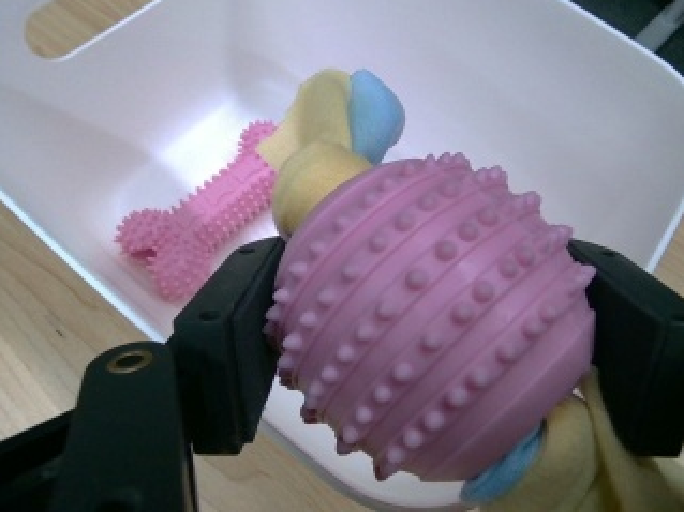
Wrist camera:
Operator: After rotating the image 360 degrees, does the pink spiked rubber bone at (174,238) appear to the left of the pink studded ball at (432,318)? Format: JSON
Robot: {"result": "yes"}
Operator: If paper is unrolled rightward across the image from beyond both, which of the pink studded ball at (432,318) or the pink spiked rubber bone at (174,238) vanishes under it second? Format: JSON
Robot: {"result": "the pink studded ball"}
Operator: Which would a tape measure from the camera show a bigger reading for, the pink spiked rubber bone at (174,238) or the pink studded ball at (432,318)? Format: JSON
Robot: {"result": "the pink spiked rubber bone"}
